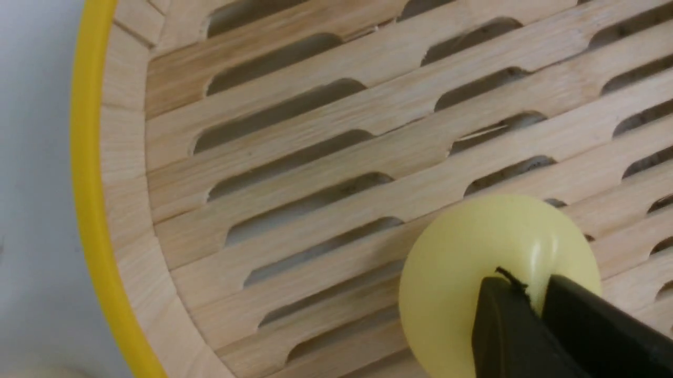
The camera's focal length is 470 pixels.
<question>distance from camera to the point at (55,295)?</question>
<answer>16.4 cm</answer>
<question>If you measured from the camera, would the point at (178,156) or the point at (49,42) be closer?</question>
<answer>the point at (178,156)</answer>
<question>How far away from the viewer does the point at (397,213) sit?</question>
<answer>14.0 cm</answer>
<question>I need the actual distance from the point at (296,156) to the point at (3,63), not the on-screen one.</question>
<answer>10.3 cm</answer>
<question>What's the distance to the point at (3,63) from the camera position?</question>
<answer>15.4 cm</answer>
